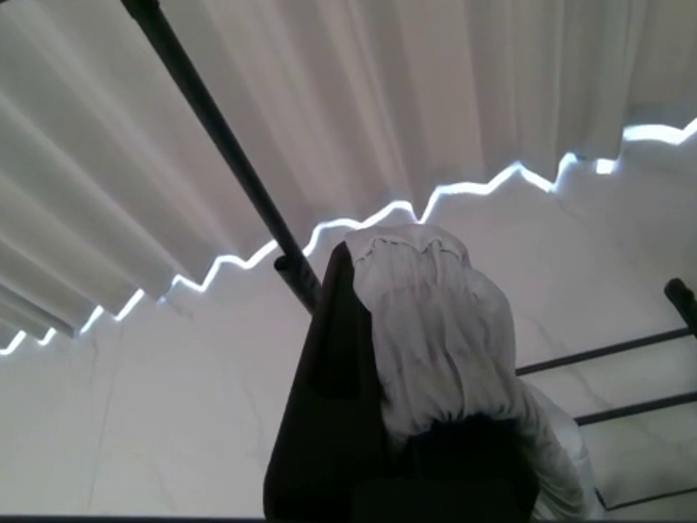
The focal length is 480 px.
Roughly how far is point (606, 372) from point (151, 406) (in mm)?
1260

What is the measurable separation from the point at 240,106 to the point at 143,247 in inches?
24.45

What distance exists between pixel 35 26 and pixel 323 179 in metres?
0.796

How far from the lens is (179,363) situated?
1.477 meters

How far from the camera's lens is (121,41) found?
0.999m

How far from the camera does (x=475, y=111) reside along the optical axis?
127.5 centimetres

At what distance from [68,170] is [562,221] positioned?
1.378 meters

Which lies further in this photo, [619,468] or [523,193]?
[523,193]

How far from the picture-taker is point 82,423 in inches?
57.26

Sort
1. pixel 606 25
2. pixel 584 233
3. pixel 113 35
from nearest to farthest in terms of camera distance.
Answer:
pixel 113 35 → pixel 606 25 → pixel 584 233

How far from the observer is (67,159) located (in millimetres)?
1176

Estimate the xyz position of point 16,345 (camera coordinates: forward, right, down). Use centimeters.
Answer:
(173.7, -127.7, 32.2)

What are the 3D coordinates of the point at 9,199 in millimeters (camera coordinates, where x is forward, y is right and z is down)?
(1248, -937, -171)

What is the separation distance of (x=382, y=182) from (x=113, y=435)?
3.738 feet

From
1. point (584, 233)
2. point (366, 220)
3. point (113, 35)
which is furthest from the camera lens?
point (366, 220)

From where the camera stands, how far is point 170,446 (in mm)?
1318

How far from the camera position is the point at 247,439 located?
1.264 metres

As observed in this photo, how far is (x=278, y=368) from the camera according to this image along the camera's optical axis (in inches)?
53.84

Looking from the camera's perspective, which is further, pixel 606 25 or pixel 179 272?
pixel 179 272

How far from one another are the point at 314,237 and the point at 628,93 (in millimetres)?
984

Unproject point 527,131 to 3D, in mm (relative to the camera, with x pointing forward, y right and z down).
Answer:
(1355, 513, -372)

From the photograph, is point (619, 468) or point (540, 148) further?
point (540, 148)

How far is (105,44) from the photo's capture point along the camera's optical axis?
99.6cm
